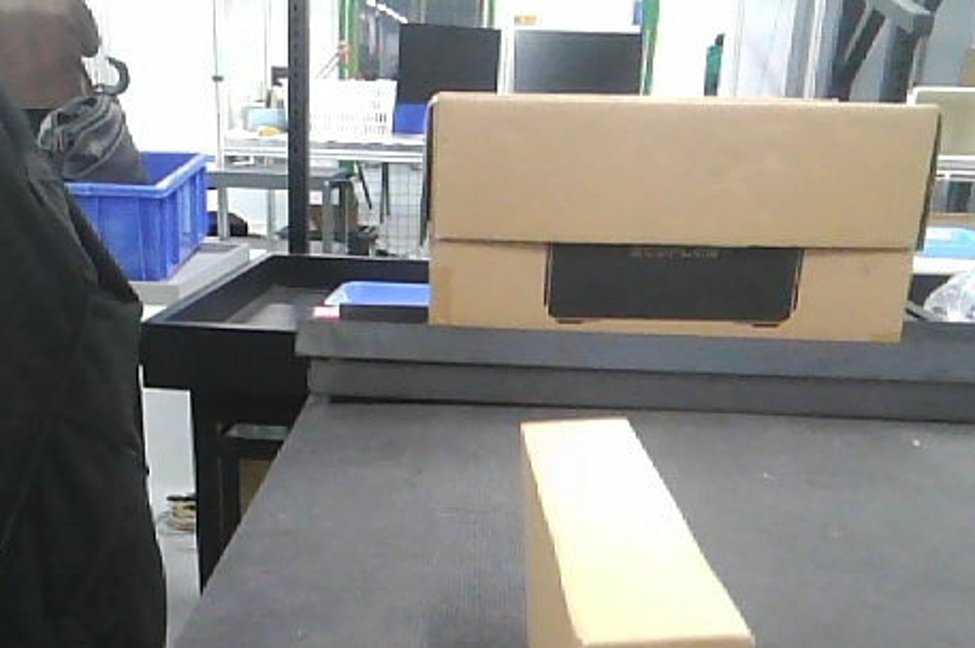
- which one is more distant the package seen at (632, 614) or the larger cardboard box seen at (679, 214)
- the larger cardboard box
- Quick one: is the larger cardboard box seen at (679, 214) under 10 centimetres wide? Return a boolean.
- false
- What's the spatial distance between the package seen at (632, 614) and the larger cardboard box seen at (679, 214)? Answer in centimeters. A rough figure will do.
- 75 centimetres
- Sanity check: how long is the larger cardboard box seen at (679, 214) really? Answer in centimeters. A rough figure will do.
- 47 centimetres
